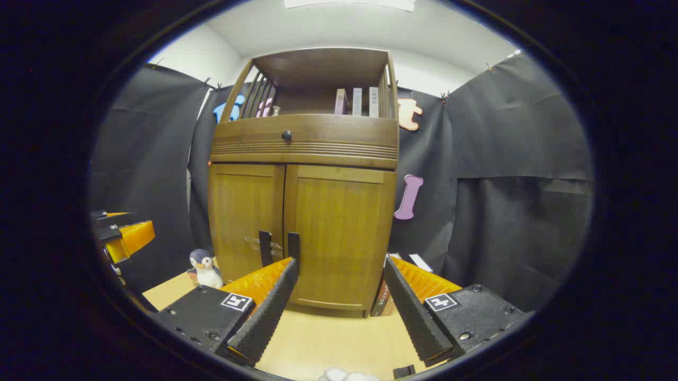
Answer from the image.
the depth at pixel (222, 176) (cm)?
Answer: 42.3
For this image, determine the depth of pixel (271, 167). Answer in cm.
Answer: 42.1
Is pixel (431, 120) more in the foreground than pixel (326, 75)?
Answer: no
